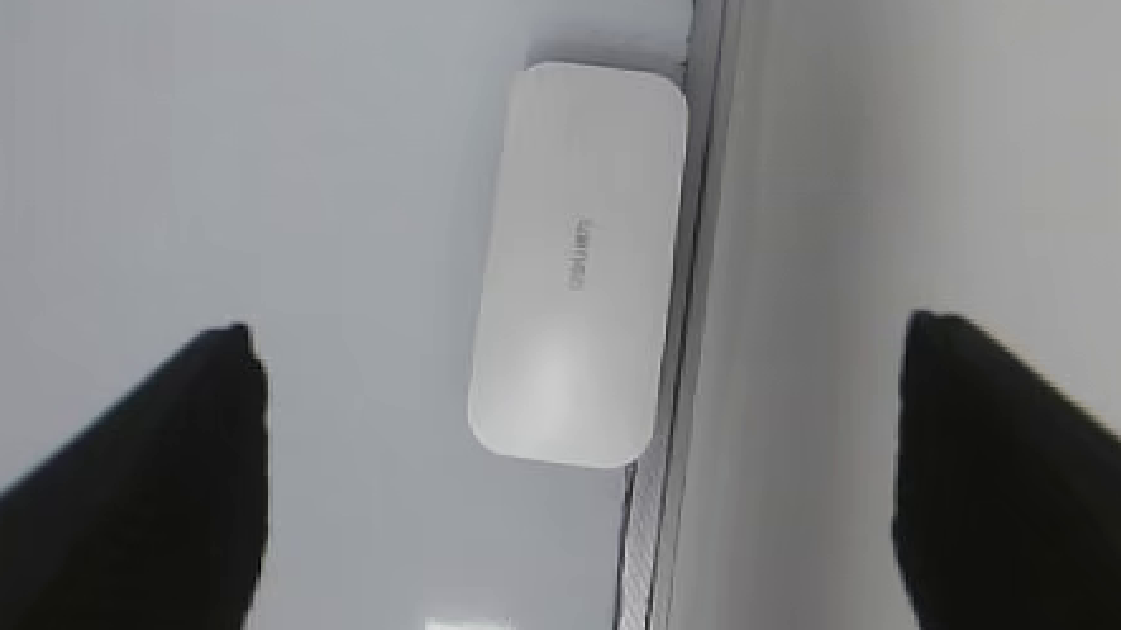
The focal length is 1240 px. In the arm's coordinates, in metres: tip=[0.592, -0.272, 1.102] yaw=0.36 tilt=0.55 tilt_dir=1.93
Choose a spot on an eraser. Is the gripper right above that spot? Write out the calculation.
Eraser: pixel (580, 261)
Where the gripper would land: (564, 331)
Offset right in the image ≈ 0.006 m
Offset up in the image ≈ 0.024 m
Image right, in the arm's axes = (cos(yaw), sin(yaw)) = (cos(0.36), sin(0.36)) = (0.936, 0.352)
Image up, in the arm's axes = (-sin(yaw), cos(yaw)) = (-0.352, 0.936)
Move = offset right × image right + offset up × image up = 0.006 × (0.936, 0.352) + 0.024 × (-0.352, 0.936) = (-0.003, 0.025) m
Goal = tip + move = (0.592, -0.272) + (-0.003, 0.025) = (0.589, -0.247) m
Distance to move = √((-0.003)² + 0.025²) = 0.025 m
Lined up (within 0.02 m)? 0.025 ≥ 0.02, so no
